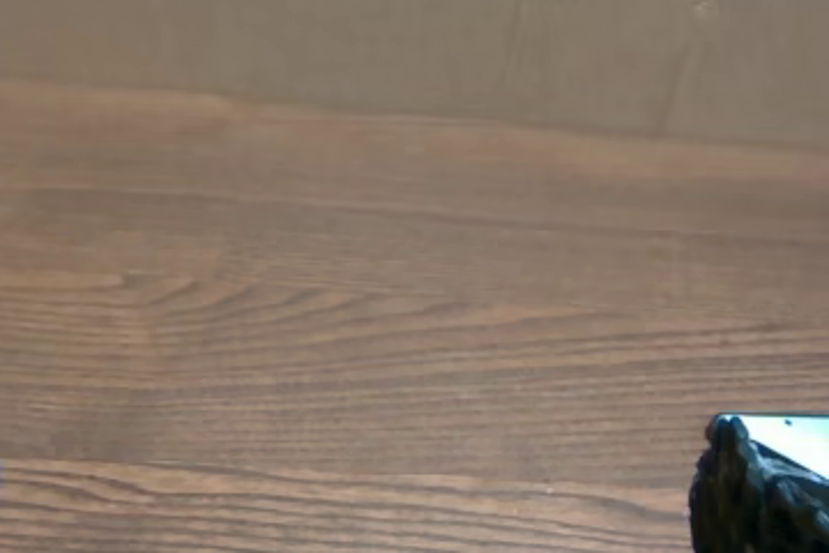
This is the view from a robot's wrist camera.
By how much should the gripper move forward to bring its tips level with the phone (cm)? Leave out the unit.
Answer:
18.0
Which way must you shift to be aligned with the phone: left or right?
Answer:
right
